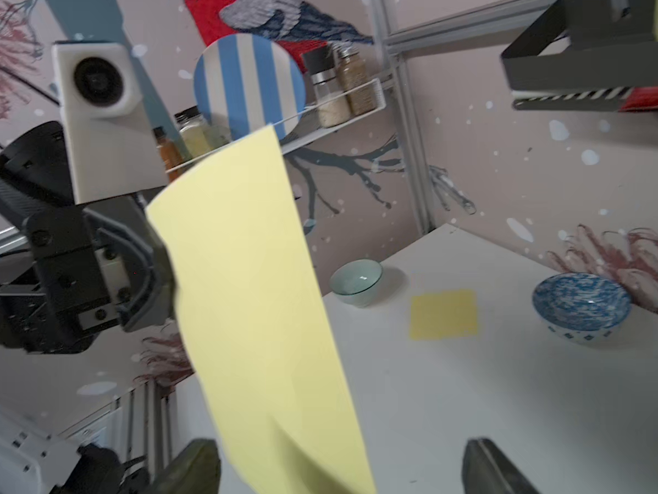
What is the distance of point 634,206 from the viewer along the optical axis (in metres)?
0.520

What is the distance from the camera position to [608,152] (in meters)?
0.521

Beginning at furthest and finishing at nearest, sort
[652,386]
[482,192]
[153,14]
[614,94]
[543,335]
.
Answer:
[482,192] → [153,14] → [543,335] → [652,386] → [614,94]

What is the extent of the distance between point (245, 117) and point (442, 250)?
492mm

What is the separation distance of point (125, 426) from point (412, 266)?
63.9 centimetres

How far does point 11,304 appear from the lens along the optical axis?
28.4 cm

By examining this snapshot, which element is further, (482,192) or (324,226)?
(324,226)

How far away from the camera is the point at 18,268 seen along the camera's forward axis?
303 millimetres

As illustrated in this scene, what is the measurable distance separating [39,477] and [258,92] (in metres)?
0.605

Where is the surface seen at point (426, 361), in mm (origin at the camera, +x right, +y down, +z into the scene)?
(159, 172, 595)

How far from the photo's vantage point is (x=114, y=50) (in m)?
0.188

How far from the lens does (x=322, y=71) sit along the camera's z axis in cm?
67.9

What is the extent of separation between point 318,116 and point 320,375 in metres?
0.691

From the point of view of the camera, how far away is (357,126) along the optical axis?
2.743ft

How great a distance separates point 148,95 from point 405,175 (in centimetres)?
58.1

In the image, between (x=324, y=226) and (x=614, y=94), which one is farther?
(x=324, y=226)

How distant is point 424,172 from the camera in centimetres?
90.7

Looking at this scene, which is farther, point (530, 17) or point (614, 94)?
point (530, 17)

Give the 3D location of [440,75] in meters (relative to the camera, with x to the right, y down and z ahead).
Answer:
(0.225, -0.319, 0.733)

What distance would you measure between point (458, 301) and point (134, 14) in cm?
72.3

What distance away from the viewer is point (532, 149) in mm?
627

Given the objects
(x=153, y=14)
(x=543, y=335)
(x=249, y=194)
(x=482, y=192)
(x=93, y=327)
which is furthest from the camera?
(x=482, y=192)

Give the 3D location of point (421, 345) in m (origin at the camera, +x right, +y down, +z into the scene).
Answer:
(0.158, 0.156, 0.625)
